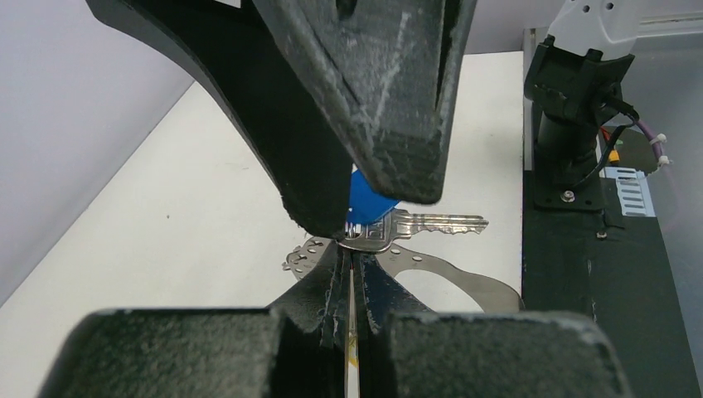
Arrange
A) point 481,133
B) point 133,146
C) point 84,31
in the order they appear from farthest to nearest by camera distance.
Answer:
point 133,146
point 84,31
point 481,133

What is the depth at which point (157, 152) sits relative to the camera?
67.4cm

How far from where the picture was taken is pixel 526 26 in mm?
629

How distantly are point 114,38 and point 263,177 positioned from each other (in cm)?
39.9

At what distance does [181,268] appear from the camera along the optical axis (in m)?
0.49

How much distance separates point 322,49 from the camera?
64 millimetres

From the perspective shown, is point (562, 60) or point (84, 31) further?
point (84, 31)

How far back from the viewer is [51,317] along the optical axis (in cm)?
48.7

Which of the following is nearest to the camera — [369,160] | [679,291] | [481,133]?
[369,160]

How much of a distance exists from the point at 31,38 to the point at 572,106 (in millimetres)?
737

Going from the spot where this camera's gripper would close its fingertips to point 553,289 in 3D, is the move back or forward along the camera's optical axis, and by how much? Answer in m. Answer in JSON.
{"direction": "forward", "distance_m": 0.204}

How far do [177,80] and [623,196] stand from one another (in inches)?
32.33

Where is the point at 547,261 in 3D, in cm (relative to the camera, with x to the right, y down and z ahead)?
(19.9, 6.2, 37.2)

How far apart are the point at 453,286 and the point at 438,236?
0.213 feet

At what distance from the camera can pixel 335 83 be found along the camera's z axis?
6.4cm

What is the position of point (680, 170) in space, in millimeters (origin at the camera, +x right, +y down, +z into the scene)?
(365, -36, 400)

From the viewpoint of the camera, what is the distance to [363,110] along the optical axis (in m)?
0.07

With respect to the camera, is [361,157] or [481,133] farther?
[481,133]

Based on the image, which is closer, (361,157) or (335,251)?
(361,157)

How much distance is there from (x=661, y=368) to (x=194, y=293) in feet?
1.60

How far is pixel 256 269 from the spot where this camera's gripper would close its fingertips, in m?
0.34

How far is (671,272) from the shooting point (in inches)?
13.27

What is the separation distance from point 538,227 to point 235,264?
1.215ft

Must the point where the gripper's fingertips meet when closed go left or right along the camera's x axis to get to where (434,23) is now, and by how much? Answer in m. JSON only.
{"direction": "right", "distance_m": 0.017}

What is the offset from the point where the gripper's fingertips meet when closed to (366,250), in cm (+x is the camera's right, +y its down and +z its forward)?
(0.5, -0.1, -2.2)

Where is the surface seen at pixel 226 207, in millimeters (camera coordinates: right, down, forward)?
(-194, 8, 539)

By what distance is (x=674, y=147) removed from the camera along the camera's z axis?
42.1 cm
